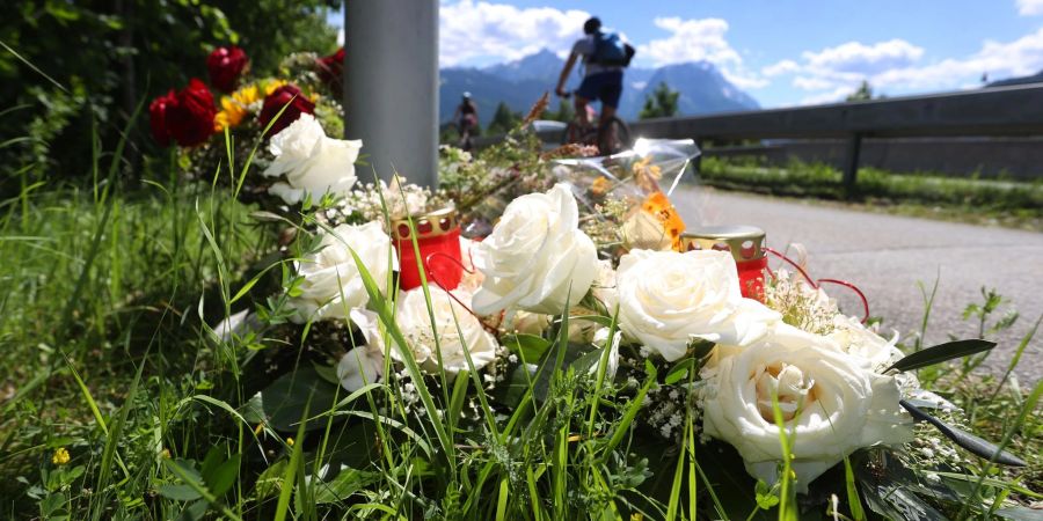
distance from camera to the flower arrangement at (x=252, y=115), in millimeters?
1001 mm
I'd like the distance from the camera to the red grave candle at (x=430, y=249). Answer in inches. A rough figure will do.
26 in
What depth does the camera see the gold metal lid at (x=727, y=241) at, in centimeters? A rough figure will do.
59 cm
